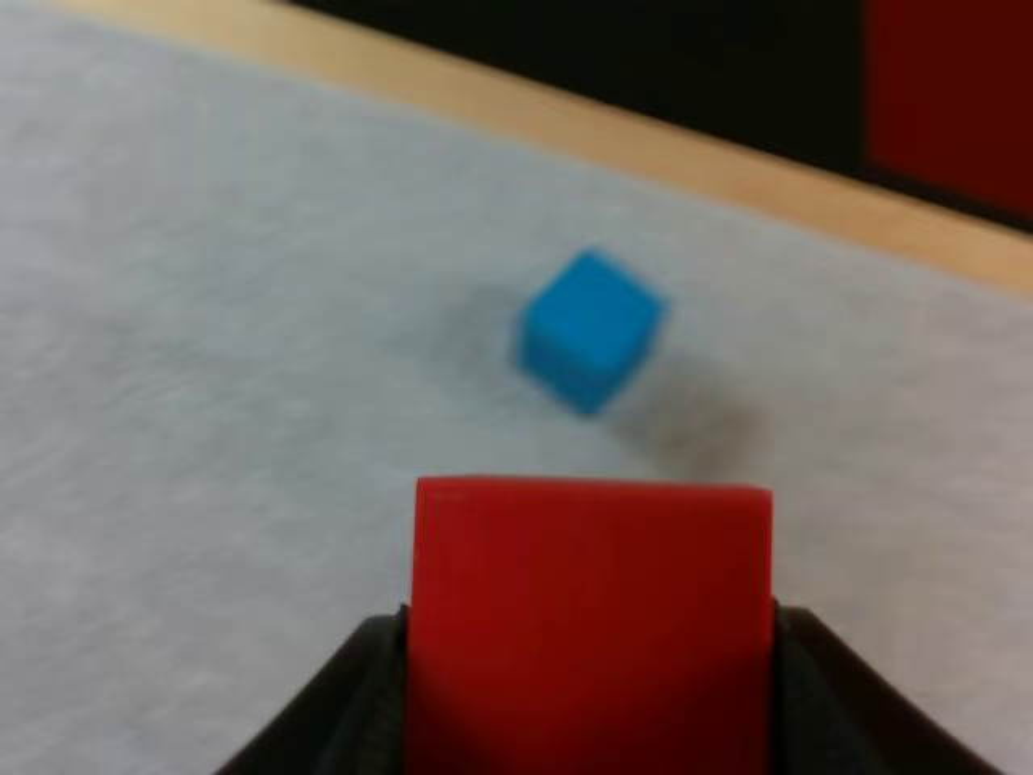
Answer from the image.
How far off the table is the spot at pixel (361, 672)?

~25.5 centimeters

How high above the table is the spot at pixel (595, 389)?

~2.6 centimeters

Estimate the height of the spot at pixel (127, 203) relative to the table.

~0.0 centimeters

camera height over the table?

~35.1 centimeters

